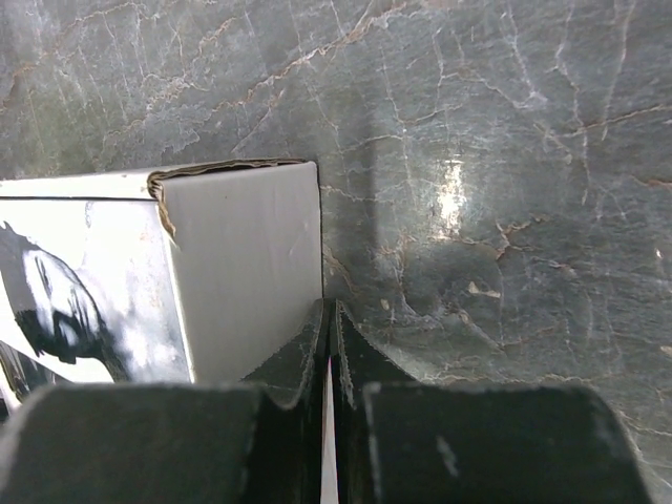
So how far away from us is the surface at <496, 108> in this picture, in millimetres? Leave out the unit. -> 105
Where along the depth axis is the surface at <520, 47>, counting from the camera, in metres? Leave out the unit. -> 0.098
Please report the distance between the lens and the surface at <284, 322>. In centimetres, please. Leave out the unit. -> 13.5
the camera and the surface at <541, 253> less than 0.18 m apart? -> yes
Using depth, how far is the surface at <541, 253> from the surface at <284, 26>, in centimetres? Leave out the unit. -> 10.7
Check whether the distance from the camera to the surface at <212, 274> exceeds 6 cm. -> yes
